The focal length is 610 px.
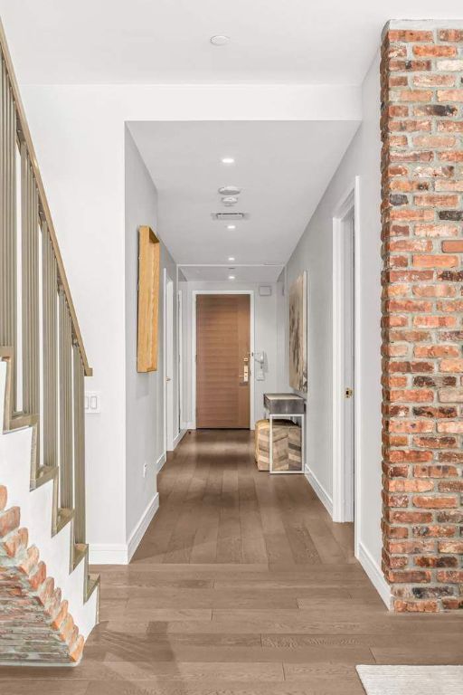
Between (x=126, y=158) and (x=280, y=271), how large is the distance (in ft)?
17.6

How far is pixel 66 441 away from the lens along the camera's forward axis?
7.84 feet

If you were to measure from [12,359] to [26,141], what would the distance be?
0.75 m

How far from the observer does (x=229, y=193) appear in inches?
189

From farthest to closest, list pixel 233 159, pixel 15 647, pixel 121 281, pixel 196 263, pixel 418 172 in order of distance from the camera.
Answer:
pixel 196 263 > pixel 233 159 > pixel 121 281 > pixel 418 172 > pixel 15 647

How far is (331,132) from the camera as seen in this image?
3596mm

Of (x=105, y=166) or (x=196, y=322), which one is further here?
(x=196, y=322)

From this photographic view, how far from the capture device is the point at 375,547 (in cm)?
307

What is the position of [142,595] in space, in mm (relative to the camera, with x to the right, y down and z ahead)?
(-429, 1196, 2961)

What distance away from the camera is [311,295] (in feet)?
18.2

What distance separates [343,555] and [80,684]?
1804 millimetres

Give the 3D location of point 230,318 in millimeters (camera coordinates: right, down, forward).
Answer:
(-22, -461, 9938)

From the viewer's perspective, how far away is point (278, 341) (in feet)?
32.4

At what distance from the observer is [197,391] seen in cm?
985

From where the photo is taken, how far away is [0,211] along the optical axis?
1.68m

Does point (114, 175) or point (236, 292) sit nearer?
point (114, 175)

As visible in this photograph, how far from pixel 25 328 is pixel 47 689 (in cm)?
127

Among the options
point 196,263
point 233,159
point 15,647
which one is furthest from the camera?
point 196,263

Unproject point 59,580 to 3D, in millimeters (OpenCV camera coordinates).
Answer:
(-599, 810, 2137)

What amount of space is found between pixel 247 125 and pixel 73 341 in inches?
68.8

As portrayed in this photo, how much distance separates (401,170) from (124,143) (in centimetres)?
156

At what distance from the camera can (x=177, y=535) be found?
3.95 metres
